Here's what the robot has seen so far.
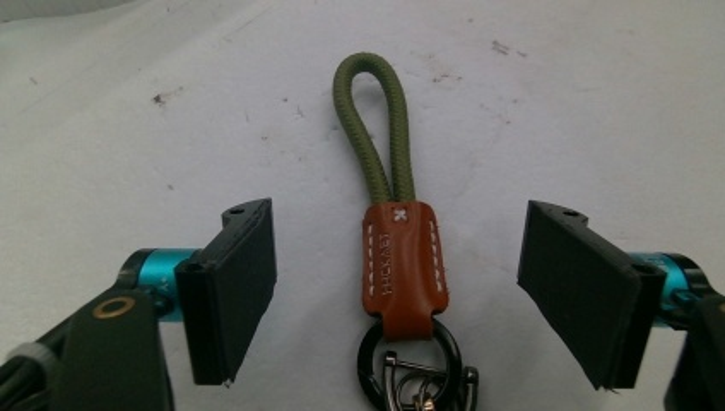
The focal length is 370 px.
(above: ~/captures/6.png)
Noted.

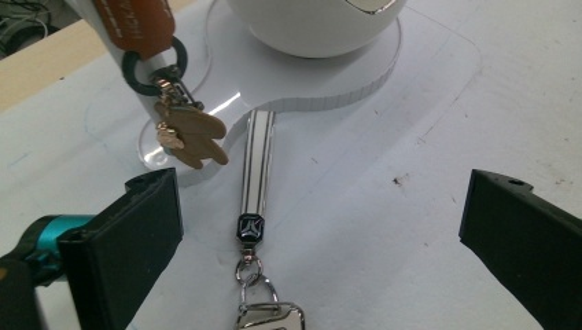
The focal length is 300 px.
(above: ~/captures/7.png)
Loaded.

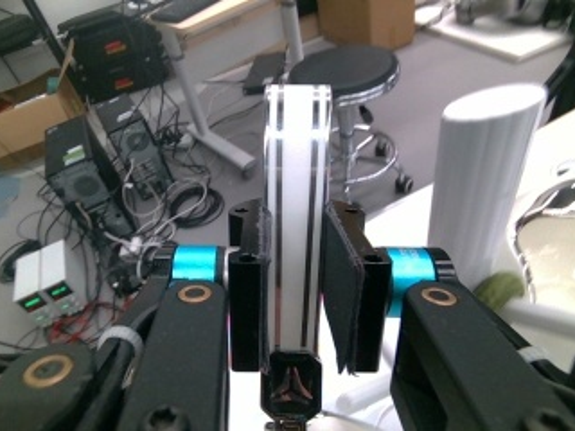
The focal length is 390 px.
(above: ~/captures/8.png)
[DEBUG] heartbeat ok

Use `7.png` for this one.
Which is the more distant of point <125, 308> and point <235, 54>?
point <235, 54>

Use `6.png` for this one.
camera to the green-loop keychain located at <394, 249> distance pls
10.7cm

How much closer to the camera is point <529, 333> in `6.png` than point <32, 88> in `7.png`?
14.2cm

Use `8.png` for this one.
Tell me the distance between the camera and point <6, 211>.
176.4cm

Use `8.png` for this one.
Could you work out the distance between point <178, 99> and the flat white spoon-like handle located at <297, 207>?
233.9cm

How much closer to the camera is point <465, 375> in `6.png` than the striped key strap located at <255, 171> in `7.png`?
9.1cm

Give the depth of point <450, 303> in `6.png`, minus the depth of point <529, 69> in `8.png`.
-174.2cm

